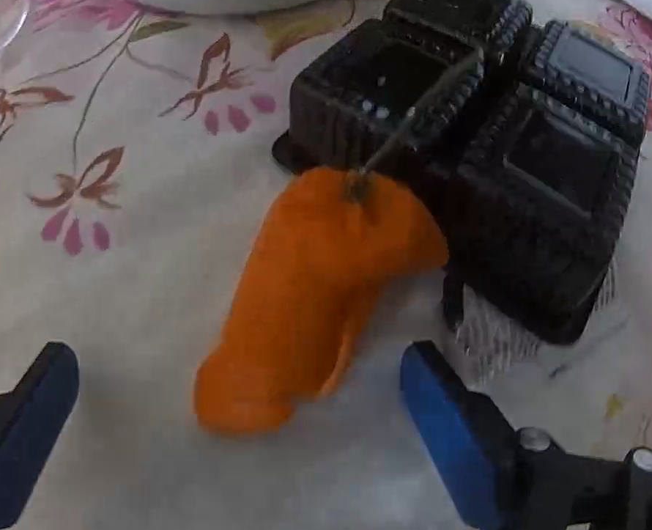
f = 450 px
Could you estimate how far point [236, 268] is from the camera? approximately 12.8 cm
Let me know whether point [5, 85] is farther from the camera than 30 cm. Yes or no? no
How far is point [582, 47] from point [294, 248]? approximately 12.7 cm
